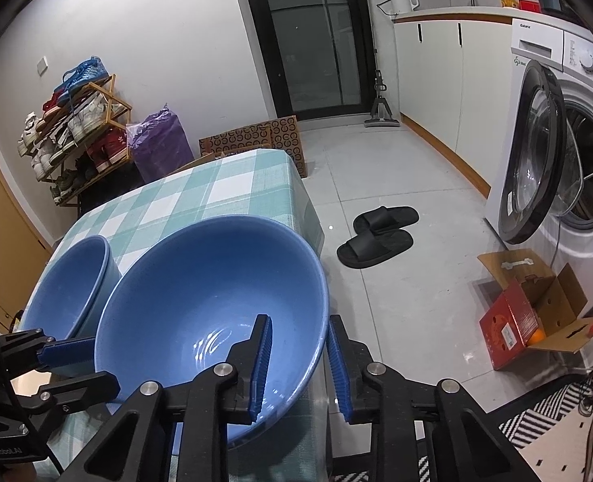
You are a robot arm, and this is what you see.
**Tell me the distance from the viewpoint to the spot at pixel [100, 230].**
434 mm.

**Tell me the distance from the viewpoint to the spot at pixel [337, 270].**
802 mm.

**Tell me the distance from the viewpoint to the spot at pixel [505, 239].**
425 mm.

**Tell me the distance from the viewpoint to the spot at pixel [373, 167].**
1233 mm.

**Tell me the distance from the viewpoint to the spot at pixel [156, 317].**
177 mm.

